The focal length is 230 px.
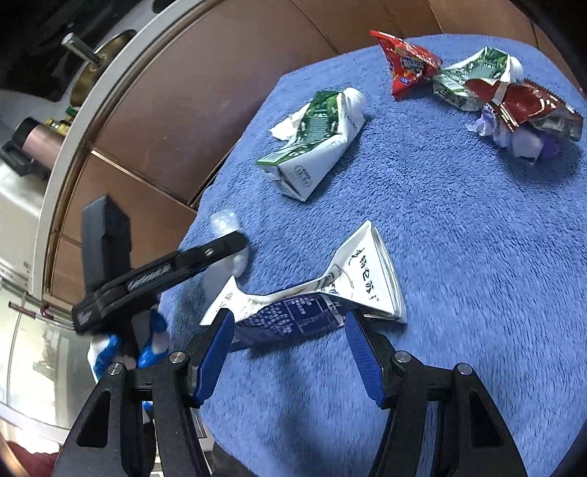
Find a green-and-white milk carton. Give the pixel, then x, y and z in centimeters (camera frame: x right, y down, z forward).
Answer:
[316, 147], at (2.1, -8.9, 17.0)

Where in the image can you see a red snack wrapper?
[407,62]

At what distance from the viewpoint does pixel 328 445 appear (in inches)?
4.19

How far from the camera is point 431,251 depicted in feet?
0.393

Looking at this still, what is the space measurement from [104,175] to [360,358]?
570 millimetres

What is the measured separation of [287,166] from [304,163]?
1.4 cm

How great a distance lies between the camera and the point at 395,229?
140mm

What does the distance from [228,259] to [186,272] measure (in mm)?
65

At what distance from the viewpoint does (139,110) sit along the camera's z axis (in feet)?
1.059

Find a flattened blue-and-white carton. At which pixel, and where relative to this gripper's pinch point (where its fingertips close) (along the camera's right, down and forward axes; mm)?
[312, 294], offset (11, -16, -8)

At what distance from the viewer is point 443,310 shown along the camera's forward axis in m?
0.103

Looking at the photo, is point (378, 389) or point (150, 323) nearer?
point (378, 389)

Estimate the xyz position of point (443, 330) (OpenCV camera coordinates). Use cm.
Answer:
(8.4, 4.1, 9.9)

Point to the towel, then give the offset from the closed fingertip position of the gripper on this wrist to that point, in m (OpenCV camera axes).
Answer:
(459, 257), offset (0.099, -0.036, -0.022)

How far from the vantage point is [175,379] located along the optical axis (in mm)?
61

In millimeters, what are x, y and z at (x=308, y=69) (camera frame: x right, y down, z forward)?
(38, -387, 351)

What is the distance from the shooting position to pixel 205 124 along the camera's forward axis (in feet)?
1.370

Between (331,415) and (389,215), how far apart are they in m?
0.139

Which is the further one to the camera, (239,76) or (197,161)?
(197,161)

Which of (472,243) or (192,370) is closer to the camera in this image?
(192,370)

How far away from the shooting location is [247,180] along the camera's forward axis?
292 millimetres
